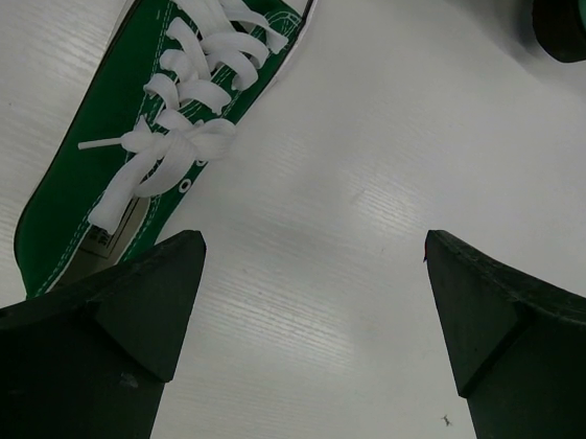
Input: If the hand keeps moving straight where it points, how far until the fingertips are level with the green canvas sneaker at column 205, row 39?
[A] 4.8 centimeters
[B] 7.0 centimeters
[C] 10.4 centimeters
[D] 15.3 centimeters
Output: C
Input: By how much, and which way, is the green canvas sneaker at column 205, row 39 off to the side of the gripper?
[A] 5.5 centimeters to the left
[B] 5.5 centimeters to the right
Output: A
